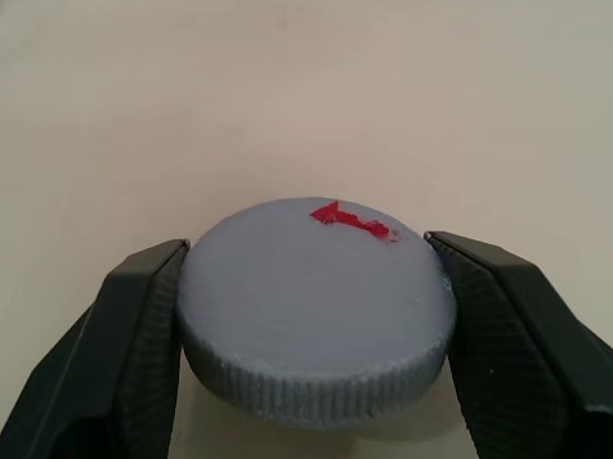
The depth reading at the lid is 80mm.
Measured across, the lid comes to 45mm.
